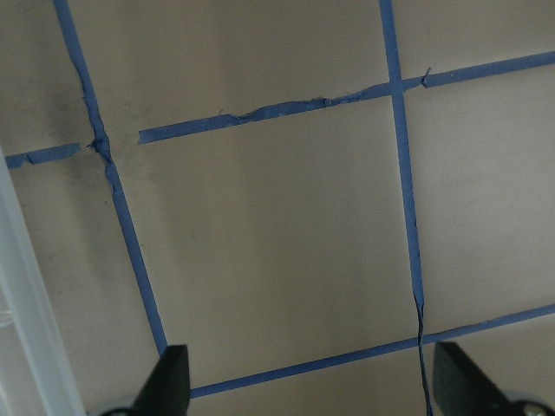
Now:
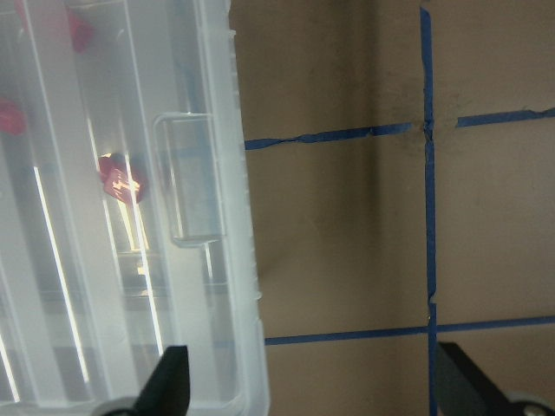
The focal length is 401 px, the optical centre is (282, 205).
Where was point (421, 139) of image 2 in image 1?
[96, 164]
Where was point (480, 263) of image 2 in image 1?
[216, 309]
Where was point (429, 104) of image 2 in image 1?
[96, 117]
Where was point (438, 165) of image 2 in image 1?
[129, 194]
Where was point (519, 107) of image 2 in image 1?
[214, 111]
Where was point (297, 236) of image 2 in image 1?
out of view
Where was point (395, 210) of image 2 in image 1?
[87, 257]
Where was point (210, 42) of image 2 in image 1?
out of view
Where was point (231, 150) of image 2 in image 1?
out of view
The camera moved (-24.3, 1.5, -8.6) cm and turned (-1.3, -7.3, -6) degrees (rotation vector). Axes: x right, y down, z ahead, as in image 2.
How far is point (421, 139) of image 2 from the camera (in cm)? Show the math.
Same point in image 1: (96, 164)
Lens distortion: small
Corrected for the turn = (96, 164) rotated by (1.3, 7.3, 6) degrees = (160, 141)
Disparity in x = 160 - 421 = -261 px
Pixels from centre = 160 - 282 = -122 px
Depth = (focal length * move right - pixels from centre * move ahead) / disparity = (401 * (-24.3) - (-122) * (-8.6)) / (-261) = (-9744.3 - 1049.2) / (-261) = -10793.5 / (-261) = 41.4 cm
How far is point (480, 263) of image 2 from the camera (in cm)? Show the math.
Same point in image 1: (216, 309)
Lens distortion: small
Corrected for the turn = (216, 309) rotated by (1.3, 7.3, 6) degrees = (258, 293)
Disparity in x = 258 - 480 = -222 px
Pixels from centre = 258 - 282 = -24 px
Depth = (focal length * move right - pixels from centre * move ahead) / disparity = (401 * (-24.3) - (-24) * (-8.6)) / (-222) = (-9744.3 - 206.4) / (-222) = -9950.7 / (-222) = 44.8 cm
